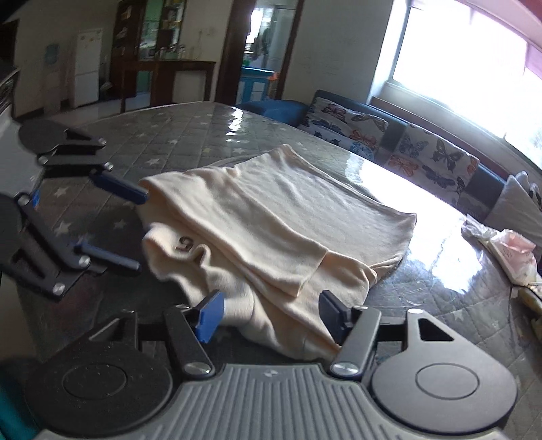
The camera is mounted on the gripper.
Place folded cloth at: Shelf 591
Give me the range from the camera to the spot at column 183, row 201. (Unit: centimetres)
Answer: approx. 25.1 cm
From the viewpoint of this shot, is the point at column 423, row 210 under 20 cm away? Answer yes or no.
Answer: no
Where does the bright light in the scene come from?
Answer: Bright daylight comes in through the window at the upper right.
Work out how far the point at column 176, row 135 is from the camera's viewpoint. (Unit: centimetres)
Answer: approx. 47.2 cm
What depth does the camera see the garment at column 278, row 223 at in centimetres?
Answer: approx. 27.1 cm
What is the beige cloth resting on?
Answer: It is resting on a dark, shiny surface with a tiled pattern.
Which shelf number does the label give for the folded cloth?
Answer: The label gives shelf 591.
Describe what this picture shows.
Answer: A pale beige piece of fabric lies partly folded on a dark, shiny surface, with black gripper parts at the left and bottom and a room with cushioned seating by a window behind it.
